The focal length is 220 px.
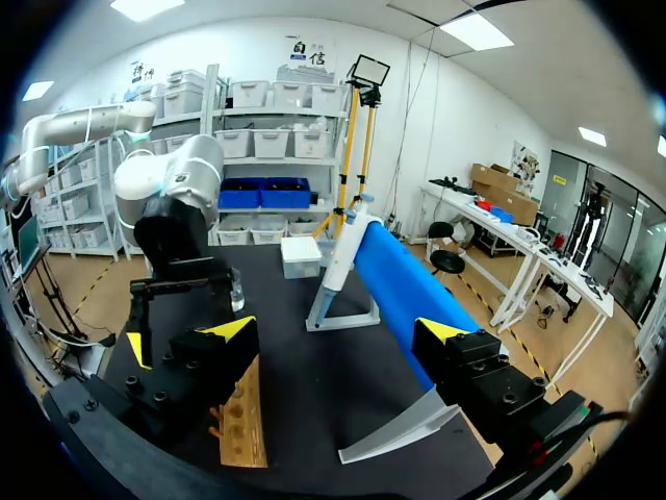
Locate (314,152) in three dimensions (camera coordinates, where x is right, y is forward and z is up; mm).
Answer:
(-183, 1656, 729)

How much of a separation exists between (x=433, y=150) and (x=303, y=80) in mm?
1800

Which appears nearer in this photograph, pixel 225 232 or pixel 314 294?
pixel 314 294

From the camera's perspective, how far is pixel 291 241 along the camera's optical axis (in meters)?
0.66

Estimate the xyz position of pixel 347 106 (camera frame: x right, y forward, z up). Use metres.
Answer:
(0.079, 1.589, 1.144)

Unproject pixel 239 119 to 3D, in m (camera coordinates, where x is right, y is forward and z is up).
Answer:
(-0.958, 1.754, 1.216)

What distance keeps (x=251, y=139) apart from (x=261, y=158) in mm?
205

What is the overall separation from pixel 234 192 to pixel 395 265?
1725 millimetres

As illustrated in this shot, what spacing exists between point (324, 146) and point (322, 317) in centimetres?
156.2

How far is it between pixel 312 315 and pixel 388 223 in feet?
7.99

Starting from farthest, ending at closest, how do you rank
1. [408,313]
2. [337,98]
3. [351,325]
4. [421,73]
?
[421,73]
[337,98]
[351,325]
[408,313]

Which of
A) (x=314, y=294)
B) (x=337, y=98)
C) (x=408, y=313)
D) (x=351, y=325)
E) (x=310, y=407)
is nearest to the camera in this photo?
(x=408, y=313)

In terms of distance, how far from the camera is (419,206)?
259.6cm

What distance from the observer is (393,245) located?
0.24 metres

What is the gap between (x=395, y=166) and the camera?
2.47 m

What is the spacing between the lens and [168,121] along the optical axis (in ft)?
3.98

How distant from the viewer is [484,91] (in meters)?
2.17

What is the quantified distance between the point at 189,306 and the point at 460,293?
2.12 meters

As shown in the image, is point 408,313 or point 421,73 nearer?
point 408,313

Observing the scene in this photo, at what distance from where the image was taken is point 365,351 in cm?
40.2

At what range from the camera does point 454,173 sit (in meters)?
2.71

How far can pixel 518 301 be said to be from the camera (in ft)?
3.94
